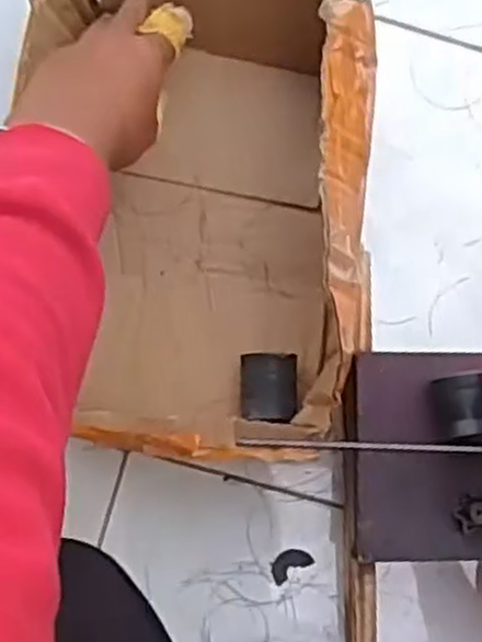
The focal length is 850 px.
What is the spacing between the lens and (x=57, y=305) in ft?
1.146

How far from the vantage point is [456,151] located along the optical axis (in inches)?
27.47

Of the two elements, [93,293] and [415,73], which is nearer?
[93,293]

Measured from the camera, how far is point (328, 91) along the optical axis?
568mm

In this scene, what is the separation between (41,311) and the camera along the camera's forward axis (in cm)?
33.1

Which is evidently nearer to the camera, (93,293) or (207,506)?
(93,293)

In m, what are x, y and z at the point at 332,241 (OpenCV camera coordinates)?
(0.060, -0.052, 0.559)

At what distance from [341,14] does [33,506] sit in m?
0.430

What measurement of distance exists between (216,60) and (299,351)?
0.759 feet

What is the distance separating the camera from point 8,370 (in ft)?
0.975

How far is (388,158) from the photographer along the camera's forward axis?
2.279 ft

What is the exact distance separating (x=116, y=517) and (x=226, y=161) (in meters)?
0.291

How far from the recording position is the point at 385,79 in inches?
27.62

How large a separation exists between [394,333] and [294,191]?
0.139 metres

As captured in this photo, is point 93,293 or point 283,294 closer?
point 93,293

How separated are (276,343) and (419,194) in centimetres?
17.0

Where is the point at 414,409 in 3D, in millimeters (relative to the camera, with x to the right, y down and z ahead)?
(123, 63, 596)

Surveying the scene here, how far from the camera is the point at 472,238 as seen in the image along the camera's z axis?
0.694 metres

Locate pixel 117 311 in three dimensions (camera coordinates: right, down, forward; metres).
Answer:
(-0.096, -0.007, 0.670)

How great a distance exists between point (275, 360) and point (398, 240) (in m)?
0.152

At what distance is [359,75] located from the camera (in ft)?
1.921
